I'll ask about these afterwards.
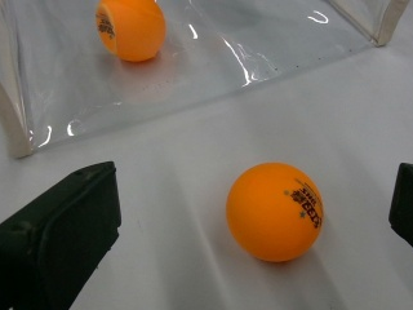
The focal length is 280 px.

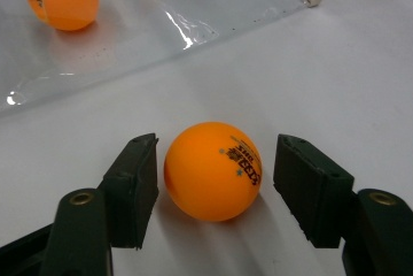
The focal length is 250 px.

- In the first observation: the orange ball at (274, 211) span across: 0.04 meters
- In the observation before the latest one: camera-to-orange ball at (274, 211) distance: 0.10 meters
